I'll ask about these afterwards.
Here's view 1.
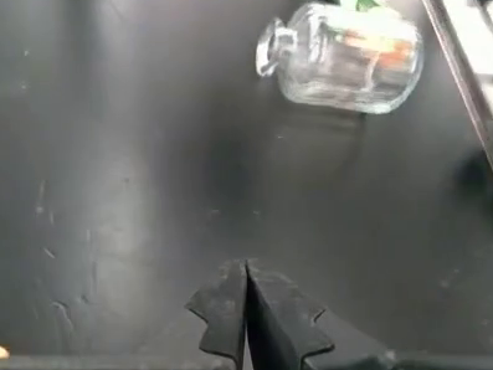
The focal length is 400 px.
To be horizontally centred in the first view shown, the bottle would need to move left.
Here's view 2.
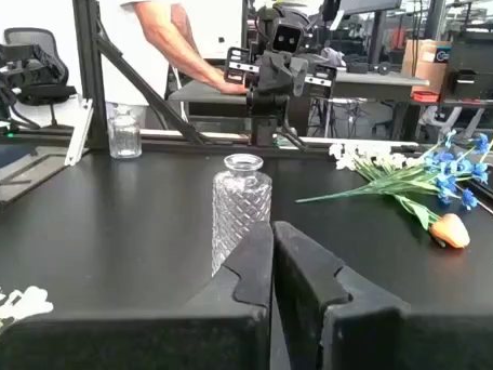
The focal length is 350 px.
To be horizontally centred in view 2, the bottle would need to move right.
